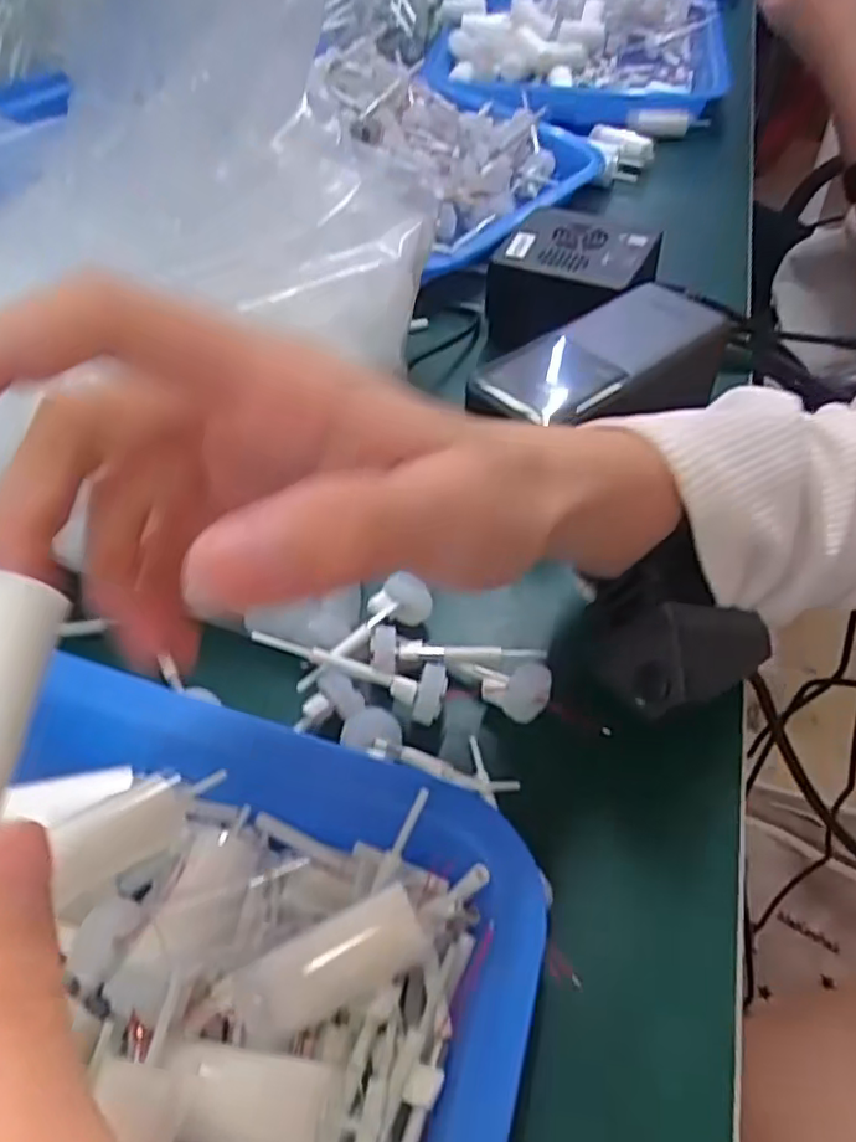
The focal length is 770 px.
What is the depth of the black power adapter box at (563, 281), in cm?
43.2
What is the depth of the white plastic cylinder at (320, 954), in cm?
19.6
